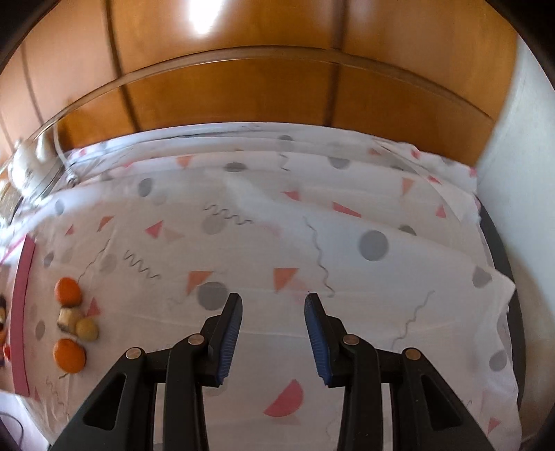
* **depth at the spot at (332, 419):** 4.9 inches.
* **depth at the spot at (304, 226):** 8.5 inches.
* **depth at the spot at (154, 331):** 6.5 inches.
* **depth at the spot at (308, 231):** 8.5 inches.
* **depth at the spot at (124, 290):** 7.4 inches.
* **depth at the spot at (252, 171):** 10.2 inches.
